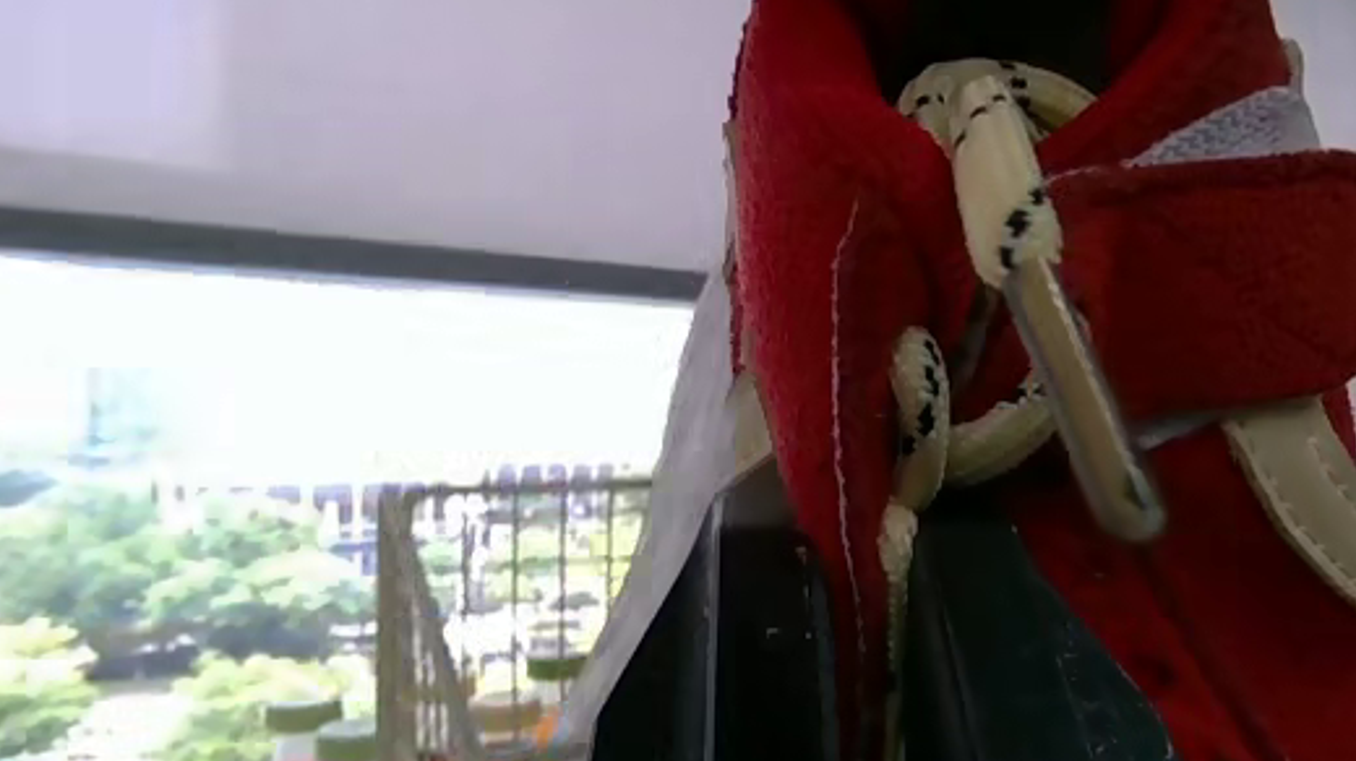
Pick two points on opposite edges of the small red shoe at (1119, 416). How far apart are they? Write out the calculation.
Actual size: about 4.5 cm
Endpoints: (784, 471), (1350, 379)
Apparent size = sqrt((1350 - 784)^2 + (471 - 379)^2) = 573 px
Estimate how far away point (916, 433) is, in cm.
7.5
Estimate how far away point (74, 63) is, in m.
0.784
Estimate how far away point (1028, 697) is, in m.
0.064
